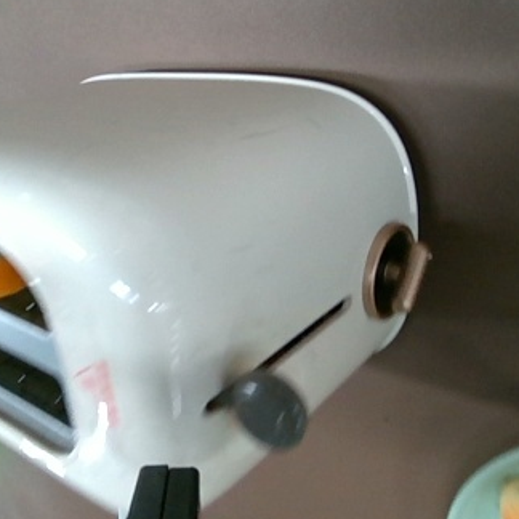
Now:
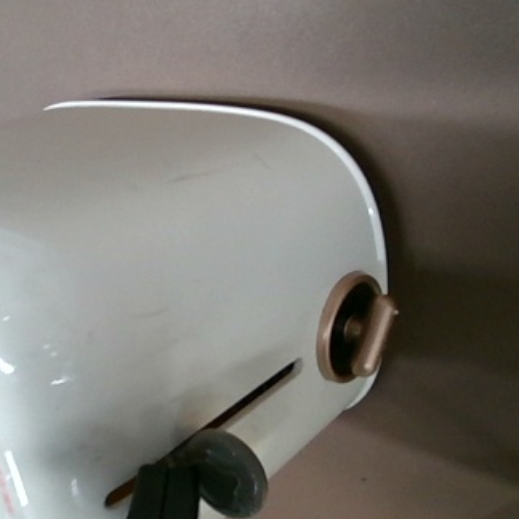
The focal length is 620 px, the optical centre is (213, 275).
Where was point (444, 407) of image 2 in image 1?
[464, 346]
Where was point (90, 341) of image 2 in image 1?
[194, 270]
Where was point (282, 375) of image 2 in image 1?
[333, 312]
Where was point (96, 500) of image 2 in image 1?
[196, 410]
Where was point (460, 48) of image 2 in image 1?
[487, 21]
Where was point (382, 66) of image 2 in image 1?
[414, 38]
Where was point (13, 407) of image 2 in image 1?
[130, 327]
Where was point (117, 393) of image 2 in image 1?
[216, 314]
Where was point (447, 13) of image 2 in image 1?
out of view
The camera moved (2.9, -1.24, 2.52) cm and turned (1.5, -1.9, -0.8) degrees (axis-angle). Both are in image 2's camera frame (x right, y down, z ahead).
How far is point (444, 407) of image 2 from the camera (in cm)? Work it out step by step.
Match in image 1: (464, 346)
Lens distortion: small
With the camera's turn undone = (464, 346) rotated by (-1.5, 1.9, 0.8) degrees = (488, 367)
Disparity in x = 488 - 444 = 44 px
Pixels from centre = 488 - 213 = 275 px
Depth = (focal length × move right - pixels from centre × move ahead) / disparity = (620 × 2.9 - 275 × 2.52) / 44 = (1798 - 693) / 44 = 1105 / 44 = 25.1 cm
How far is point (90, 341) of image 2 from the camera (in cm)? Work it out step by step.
Match in image 1: (194, 270)
Lens distortion: small
With the camera's turn undone = (194, 270) rotated by (-1.5, 1.9, 0.8) degrees = (215, 286)
Disparity in x = 215 - 90 = 125 px
Pixels from centre = 215 - 213 = 2 px
Depth = (focal length × move right - pixels from centre × move ahead) / disparity = (620 × 2.9 - 2 × 2.52) / 125 = (1798 - 5.04) / 125 = 1792.96 / 125 = 14.3 cm
